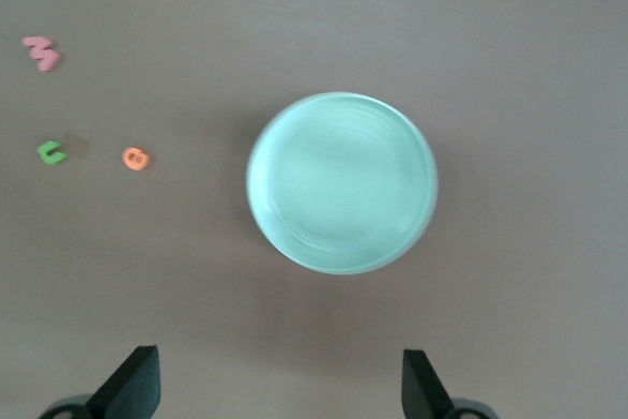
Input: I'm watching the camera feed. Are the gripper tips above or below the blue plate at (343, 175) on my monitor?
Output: Below.
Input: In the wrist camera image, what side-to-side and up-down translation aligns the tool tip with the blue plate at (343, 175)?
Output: 4.9 cm right, 5.9 cm up.
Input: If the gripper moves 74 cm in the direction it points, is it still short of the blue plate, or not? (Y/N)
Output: N.
